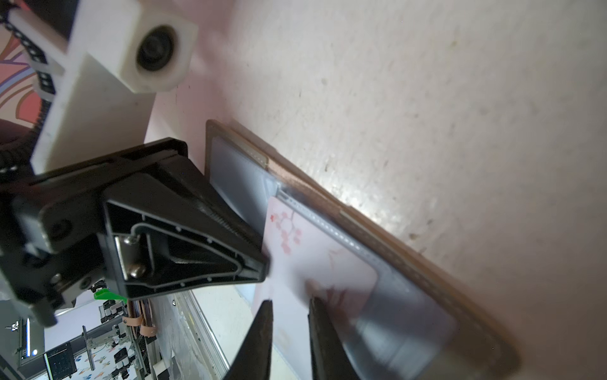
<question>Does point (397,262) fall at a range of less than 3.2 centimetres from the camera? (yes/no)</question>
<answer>No</answer>
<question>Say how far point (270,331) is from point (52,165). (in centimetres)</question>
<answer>12.1 centimetres</answer>
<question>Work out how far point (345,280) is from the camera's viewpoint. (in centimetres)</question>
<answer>8.1 centimetres</answer>
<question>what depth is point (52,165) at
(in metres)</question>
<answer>0.098 metres</answer>
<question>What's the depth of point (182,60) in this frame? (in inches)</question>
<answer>3.6 inches</answer>
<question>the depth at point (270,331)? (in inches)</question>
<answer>3.3 inches</answer>
